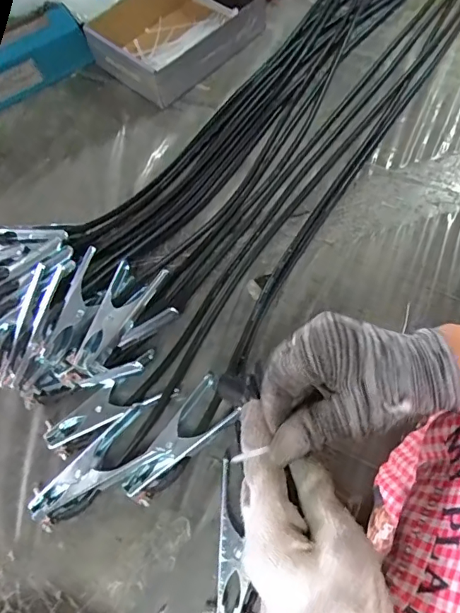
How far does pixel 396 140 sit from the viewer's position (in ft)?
2.059

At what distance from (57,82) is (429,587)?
2.622 ft

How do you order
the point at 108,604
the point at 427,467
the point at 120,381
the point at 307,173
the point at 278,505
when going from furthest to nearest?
the point at 307,173 > the point at 120,381 > the point at 108,604 > the point at 427,467 > the point at 278,505

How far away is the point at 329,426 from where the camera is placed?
272 mm

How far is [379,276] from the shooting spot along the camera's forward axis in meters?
0.552

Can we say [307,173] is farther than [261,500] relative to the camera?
Yes

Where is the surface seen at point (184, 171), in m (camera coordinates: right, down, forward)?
(-0.062, -0.182, 0.622)

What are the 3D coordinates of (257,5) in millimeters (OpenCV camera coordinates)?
(45, -492, 730)

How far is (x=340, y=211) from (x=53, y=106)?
0.468m

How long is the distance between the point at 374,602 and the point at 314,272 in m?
0.375

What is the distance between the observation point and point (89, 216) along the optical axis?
616mm

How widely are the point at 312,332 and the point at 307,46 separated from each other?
0.626m

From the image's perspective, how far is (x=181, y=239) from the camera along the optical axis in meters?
0.595

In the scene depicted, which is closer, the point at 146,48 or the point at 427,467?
the point at 427,467

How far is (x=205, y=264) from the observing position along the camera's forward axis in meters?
0.581

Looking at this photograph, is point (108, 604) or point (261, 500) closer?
point (261, 500)

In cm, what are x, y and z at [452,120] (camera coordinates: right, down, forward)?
(31.8, -26.6, 63.5)

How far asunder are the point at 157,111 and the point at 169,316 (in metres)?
0.372

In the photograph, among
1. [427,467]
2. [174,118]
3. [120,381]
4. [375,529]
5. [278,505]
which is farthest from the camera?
[174,118]

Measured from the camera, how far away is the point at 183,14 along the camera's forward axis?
0.804m

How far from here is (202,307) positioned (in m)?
0.562

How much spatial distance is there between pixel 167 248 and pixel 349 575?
0.435 meters

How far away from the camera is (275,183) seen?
621mm
